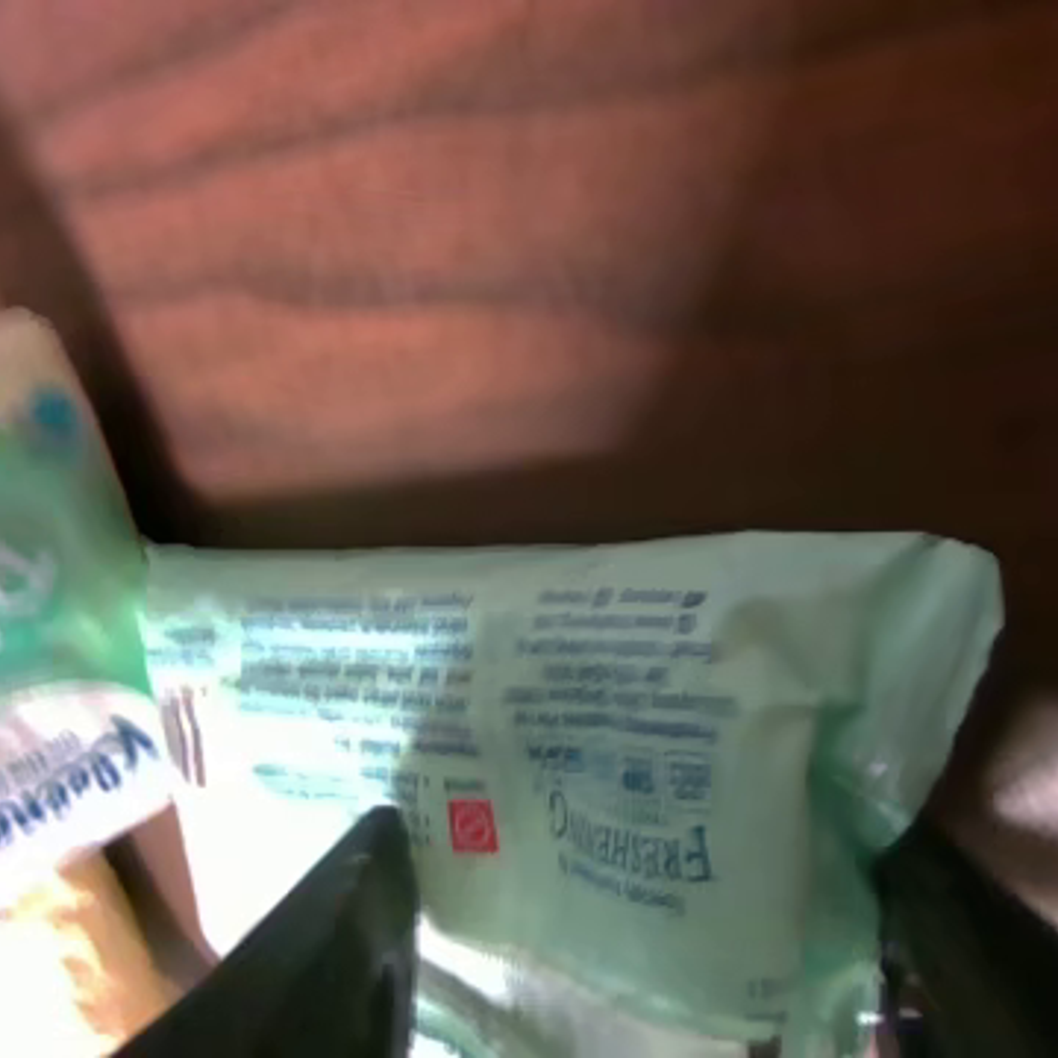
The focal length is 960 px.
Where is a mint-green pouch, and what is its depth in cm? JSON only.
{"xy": [648, 718], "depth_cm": 8.4}
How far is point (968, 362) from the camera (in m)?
0.071
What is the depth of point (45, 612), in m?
0.127
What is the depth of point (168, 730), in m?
0.127
